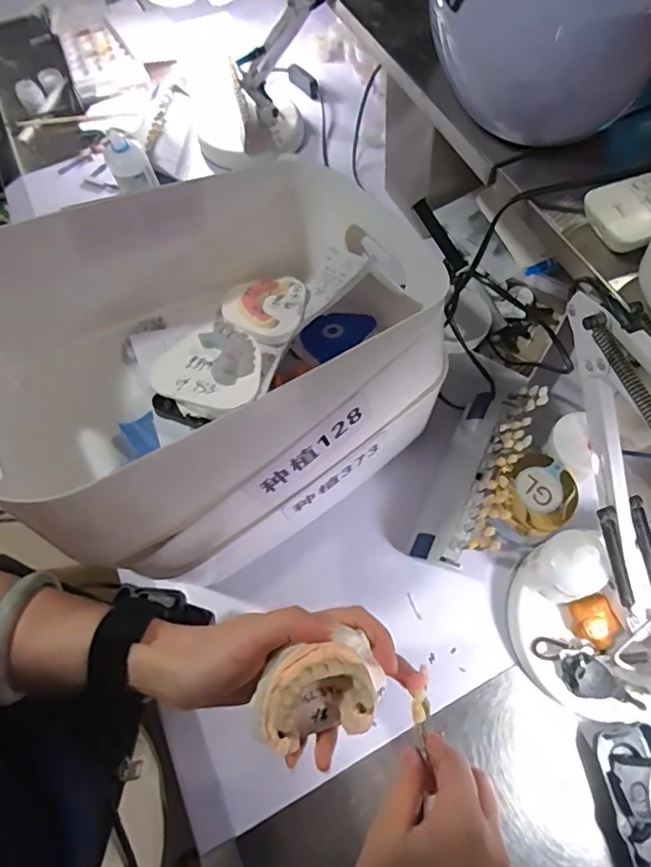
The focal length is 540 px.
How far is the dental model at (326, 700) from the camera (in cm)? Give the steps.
Edge pixels: (253, 722), (383, 671)
Physical span ≈ 7.8 cm
Span in pixels = sqrt((383 - 253)^2 + (722 - 671)^2) = 140 px
Depth = focal length * physical span / span in pixels = 540 * 7.8 / 140 = 30.1 cm
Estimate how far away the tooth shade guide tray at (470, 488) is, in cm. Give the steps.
Edge pixels: (521, 387), (453, 568)
Physical span ≈ 17.5 cm
Span in pixels = sqrt((521 - 453)^2 + (568 - 387)^2) = 193 px
Depth = focal length * physical span / span in pixels = 540 * 17.5 / 193 = 49.0 cm
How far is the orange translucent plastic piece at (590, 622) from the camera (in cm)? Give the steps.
Edge pixels: (580, 598), (607, 651)
Physical span ≈ 4.6 cm
Span in pixels = sqrt((607 - 580)^2 + (651 - 598)^2) = 59 px
Depth = focal length * physical span / span in pixels = 540 * 4.6 / 59 = 42.1 cm
